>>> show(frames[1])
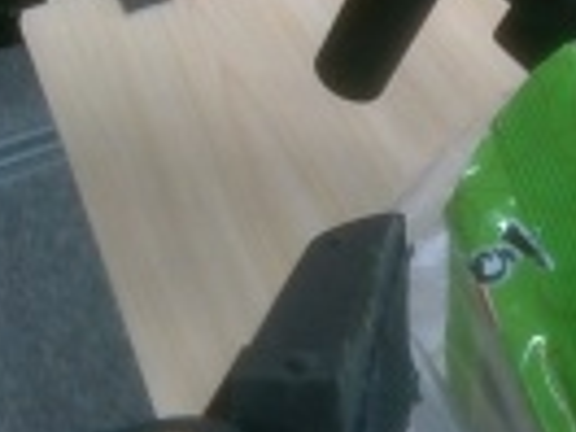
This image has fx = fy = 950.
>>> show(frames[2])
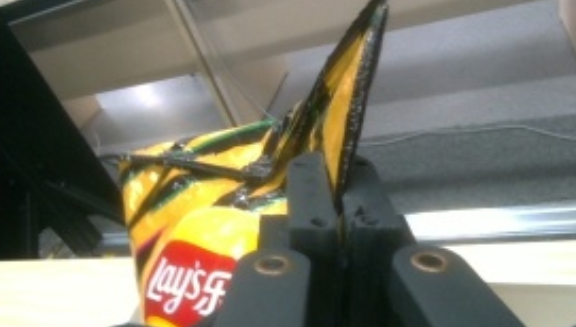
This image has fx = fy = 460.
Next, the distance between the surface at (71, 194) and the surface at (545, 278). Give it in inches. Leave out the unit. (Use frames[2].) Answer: 55.9
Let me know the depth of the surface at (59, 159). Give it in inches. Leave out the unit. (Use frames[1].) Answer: 53.7
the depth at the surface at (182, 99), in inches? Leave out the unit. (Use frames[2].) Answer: 91.2
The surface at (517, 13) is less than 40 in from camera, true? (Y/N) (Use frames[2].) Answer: N
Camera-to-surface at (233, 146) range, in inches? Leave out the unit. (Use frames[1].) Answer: 14.8
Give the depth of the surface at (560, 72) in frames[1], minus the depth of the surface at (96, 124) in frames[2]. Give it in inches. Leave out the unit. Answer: -90.2
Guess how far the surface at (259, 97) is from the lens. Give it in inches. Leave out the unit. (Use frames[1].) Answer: 15.5
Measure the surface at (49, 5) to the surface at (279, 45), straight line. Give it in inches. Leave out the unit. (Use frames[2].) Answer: 27.2
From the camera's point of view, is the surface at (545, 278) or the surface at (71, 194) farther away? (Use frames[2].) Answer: surface at (71, 194)
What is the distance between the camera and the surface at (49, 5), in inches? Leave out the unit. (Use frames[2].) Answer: 39.6
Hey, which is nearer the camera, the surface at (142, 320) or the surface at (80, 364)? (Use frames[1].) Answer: surface at (142, 320)
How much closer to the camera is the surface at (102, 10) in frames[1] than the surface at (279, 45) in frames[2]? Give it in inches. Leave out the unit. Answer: 40.7
